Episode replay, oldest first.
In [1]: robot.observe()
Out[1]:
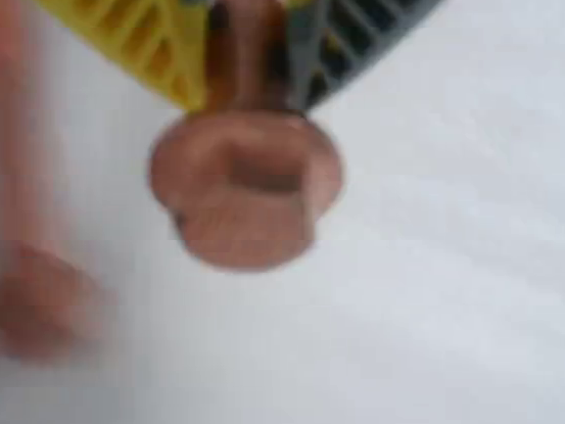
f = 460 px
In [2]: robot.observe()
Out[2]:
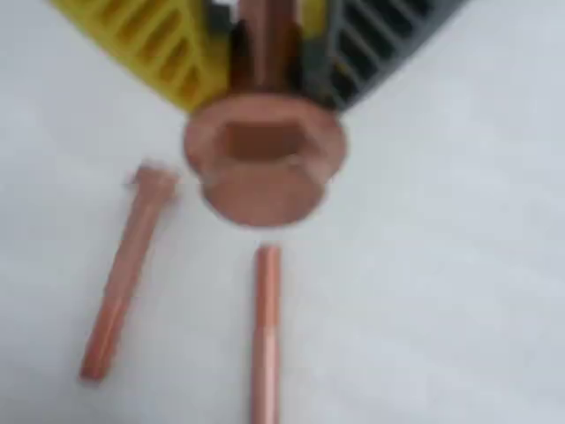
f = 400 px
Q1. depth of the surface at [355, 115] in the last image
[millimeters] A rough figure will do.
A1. 280mm

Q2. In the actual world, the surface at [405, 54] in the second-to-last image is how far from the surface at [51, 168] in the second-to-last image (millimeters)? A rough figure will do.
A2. 129mm

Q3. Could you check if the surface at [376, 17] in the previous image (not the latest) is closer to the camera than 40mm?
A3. No

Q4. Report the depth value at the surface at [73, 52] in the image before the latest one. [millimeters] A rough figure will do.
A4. 153mm

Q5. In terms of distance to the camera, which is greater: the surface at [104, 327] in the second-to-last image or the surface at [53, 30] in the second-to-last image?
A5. The surface at [104, 327] in the second-to-last image

